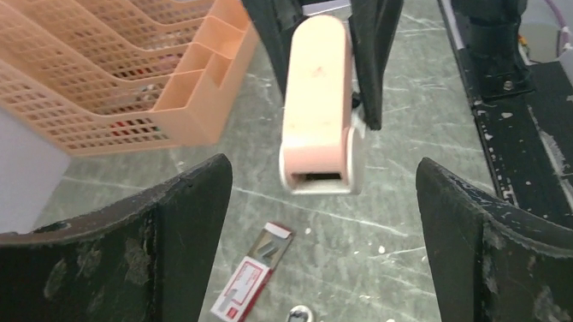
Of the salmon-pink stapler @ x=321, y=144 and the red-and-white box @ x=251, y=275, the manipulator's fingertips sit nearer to the salmon-pink stapler.
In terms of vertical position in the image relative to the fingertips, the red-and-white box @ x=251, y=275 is further down.
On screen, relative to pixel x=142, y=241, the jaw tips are higher.
